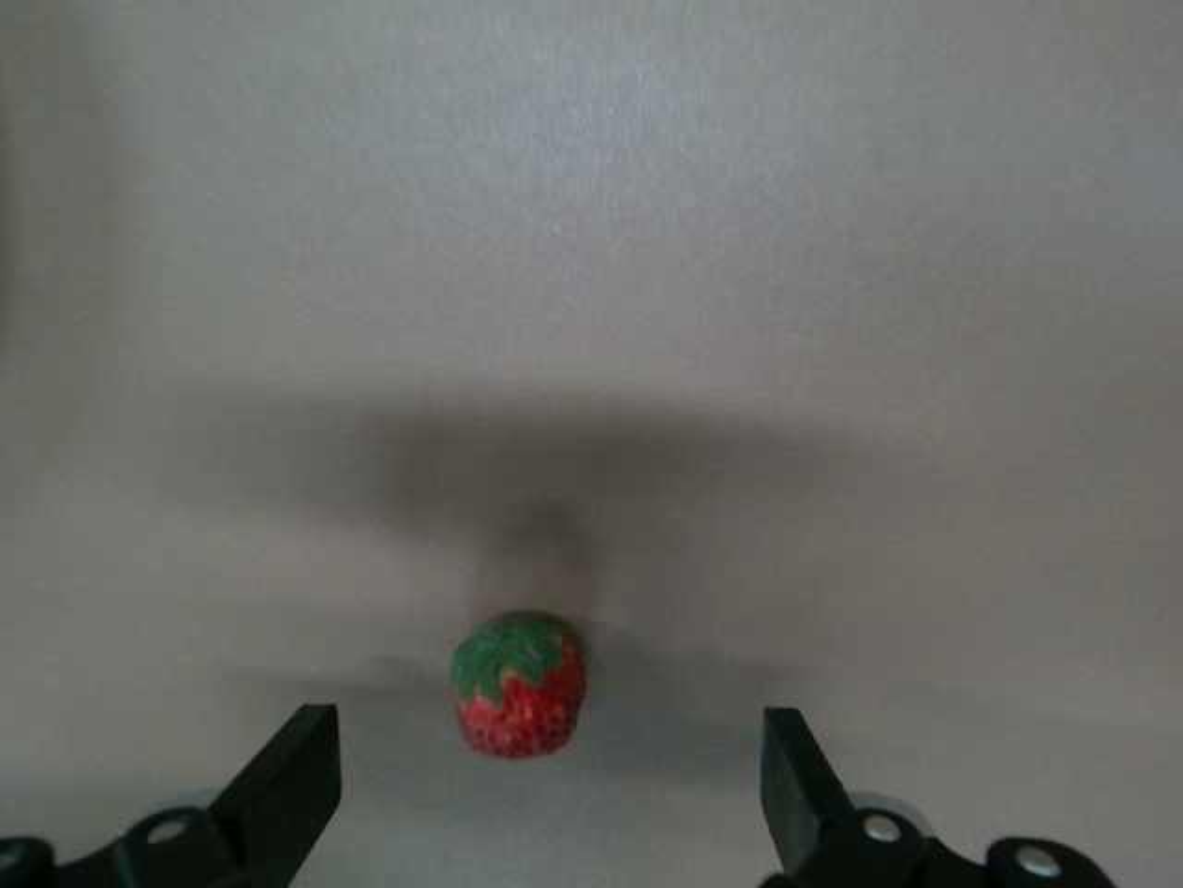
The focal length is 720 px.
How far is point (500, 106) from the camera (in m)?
0.153
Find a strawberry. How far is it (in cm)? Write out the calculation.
Position in the image: (518, 683)
Edges: (506, 614), (532, 754)
Size in pixels = sqrt((532 - 506)^2 + (754 - 614)^2) = 142 px
Actual size ≈ 3.2 cm
Distance from the camera = focal length * actual size / size in pixels = 720 * 3.2 / 142 = 16.2 cm
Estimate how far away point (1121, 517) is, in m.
0.177
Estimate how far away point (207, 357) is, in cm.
16.3
